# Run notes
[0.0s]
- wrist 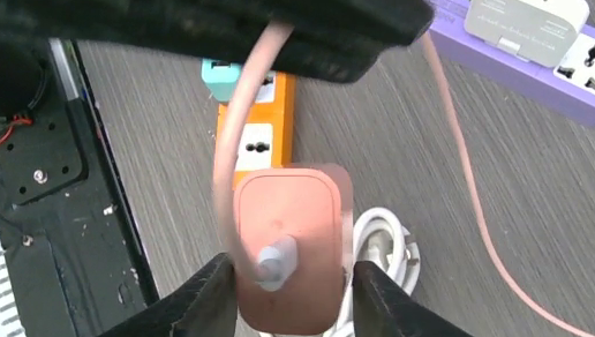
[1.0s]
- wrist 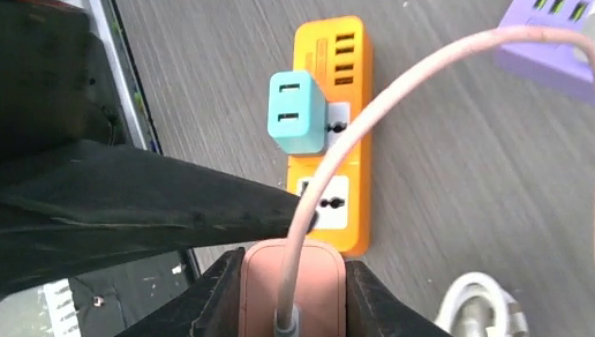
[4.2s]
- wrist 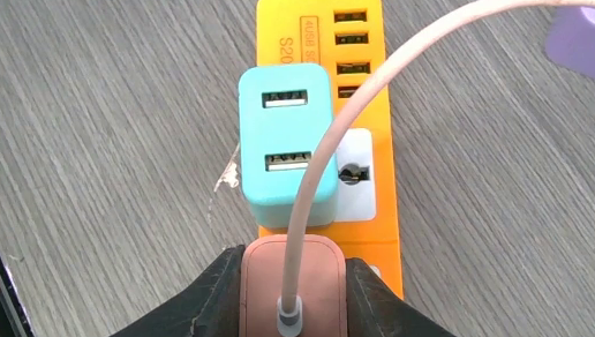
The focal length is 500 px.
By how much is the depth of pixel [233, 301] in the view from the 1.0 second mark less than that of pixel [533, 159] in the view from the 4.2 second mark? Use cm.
9.2 cm

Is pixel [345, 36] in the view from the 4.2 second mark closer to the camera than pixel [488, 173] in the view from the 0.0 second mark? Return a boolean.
true

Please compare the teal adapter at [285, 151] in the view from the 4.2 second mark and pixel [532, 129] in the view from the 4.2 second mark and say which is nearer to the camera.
the teal adapter at [285, 151] in the view from the 4.2 second mark

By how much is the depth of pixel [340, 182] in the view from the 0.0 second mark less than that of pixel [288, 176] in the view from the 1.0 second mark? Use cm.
20.6 cm

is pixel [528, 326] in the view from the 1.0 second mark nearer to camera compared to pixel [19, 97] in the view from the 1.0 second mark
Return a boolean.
false

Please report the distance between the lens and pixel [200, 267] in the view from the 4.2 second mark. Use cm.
20.0 cm

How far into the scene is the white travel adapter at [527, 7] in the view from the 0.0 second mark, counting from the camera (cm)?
28.8 cm

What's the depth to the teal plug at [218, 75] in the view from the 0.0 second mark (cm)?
32.1 cm

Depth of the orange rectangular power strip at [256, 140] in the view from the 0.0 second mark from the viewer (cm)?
35.4 cm

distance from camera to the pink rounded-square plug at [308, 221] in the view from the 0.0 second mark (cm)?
12.1 cm

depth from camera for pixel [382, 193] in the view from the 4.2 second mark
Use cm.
17.5 cm

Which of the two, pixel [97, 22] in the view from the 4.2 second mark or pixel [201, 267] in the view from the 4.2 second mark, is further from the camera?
pixel [97, 22] in the view from the 4.2 second mark

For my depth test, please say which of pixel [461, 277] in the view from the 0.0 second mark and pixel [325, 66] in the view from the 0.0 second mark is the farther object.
pixel [461, 277] in the view from the 0.0 second mark

